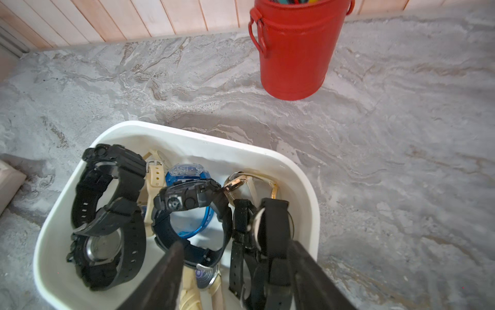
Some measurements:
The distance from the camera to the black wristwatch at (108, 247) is 178 mm.
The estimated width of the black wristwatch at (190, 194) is 76 mm.
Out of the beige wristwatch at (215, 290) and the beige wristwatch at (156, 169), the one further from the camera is the beige wristwatch at (156, 169).
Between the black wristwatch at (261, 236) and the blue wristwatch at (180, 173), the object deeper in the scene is the blue wristwatch.
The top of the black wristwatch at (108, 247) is 86 mm above the counter.
